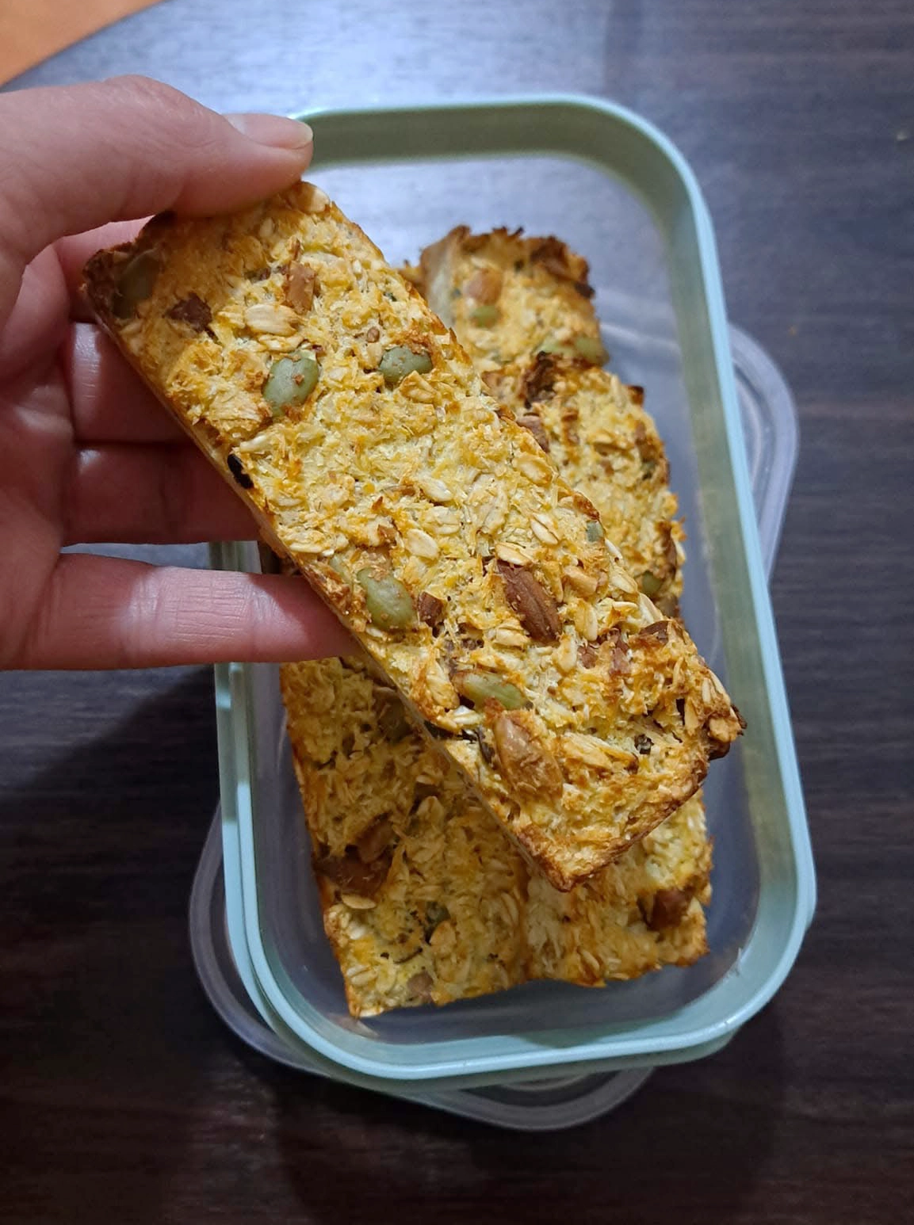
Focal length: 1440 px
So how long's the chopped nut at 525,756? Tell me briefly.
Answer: I make the chopped nut at 525,756 about 1.5 centimetres.
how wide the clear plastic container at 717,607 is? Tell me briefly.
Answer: I'd say 10.3 centimetres.
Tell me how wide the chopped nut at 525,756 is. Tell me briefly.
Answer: I'd say 0.7 centimetres.
